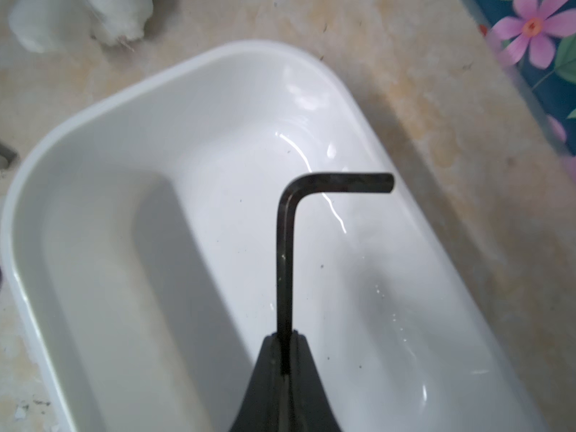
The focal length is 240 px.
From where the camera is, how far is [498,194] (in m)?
0.196

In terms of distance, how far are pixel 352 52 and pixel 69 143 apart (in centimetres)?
19.9

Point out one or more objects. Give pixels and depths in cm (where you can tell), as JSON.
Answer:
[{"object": "black hex key", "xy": [284, 261], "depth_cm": 8.7}, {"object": "open storage box", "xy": [77, 194]}]

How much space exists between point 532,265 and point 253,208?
207 mm

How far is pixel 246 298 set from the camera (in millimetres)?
157

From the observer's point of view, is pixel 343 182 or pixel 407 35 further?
pixel 407 35

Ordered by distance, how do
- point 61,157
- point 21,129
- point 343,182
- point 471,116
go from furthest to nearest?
point 471,116 → point 21,129 → point 61,157 → point 343,182

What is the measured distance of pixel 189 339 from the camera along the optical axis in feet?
0.496

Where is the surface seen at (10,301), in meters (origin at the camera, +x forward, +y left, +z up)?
(0.144, 0.179, -0.051)

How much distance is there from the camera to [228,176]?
16.2cm

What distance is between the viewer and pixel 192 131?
15.4cm

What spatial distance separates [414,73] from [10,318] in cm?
32.9

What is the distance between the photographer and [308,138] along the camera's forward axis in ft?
0.548

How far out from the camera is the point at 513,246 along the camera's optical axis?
0.627 feet

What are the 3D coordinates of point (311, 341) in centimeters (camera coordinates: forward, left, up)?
(15.7, -1.5, -7.4)

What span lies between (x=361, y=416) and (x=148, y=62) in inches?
10.41

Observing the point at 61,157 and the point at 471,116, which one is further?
the point at 471,116

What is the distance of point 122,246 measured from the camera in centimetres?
14.8
